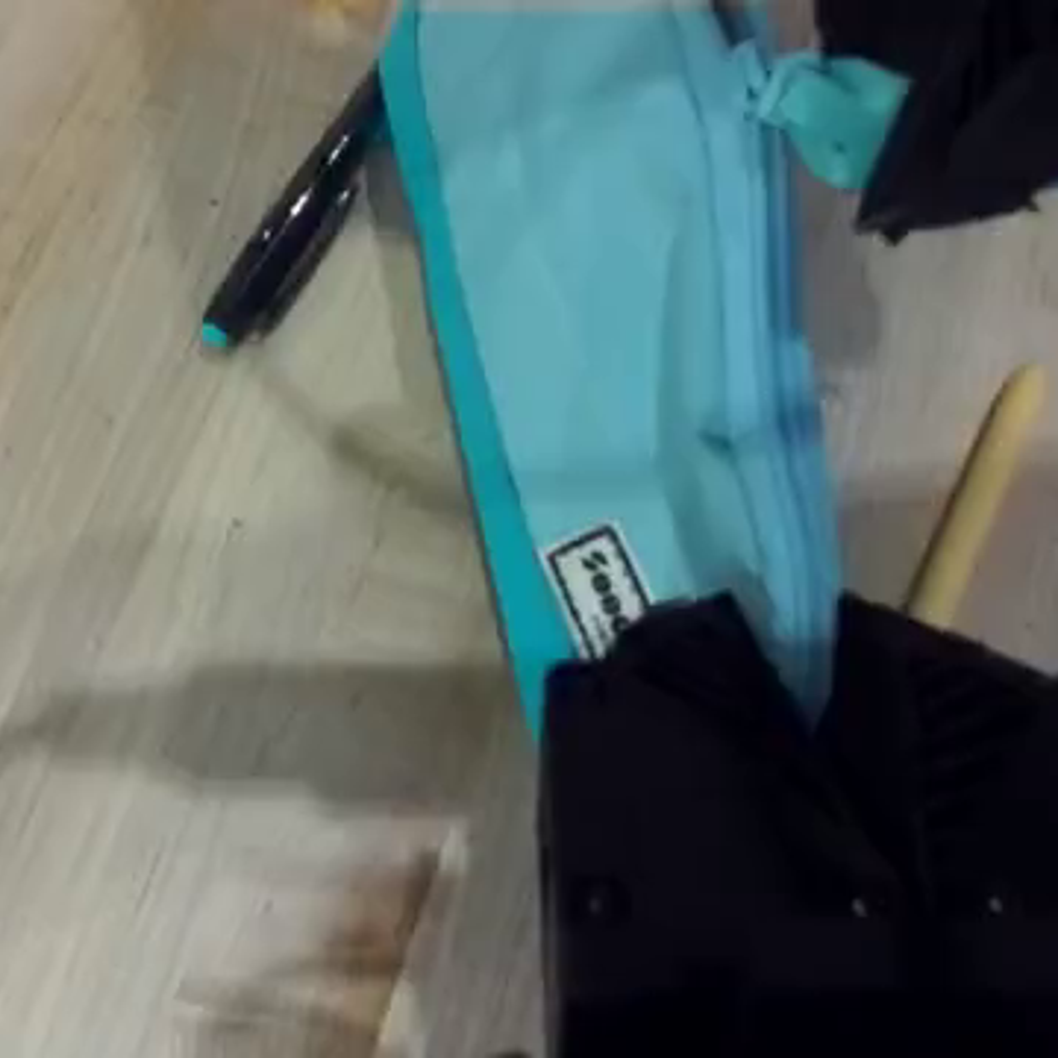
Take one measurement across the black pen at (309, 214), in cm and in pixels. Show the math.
Real size ~ 1.7 cm
Edge pixels: (280, 195), (338, 234)
Size in the image = sqrt((338 - 280)**2 + (234 - 195)**2) = 70 px
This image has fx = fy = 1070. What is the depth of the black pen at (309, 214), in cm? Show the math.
Depth = focal length * real size / size in the image = 1070 * 1.7 / 70 = 26.0 cm
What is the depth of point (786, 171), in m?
0.187
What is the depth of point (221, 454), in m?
0.267
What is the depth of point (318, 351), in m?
0.276
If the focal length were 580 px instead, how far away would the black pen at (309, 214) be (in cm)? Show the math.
Depth = focal length * real size / size in the image = 580 * 1.7 / 70 = 14.1 cm
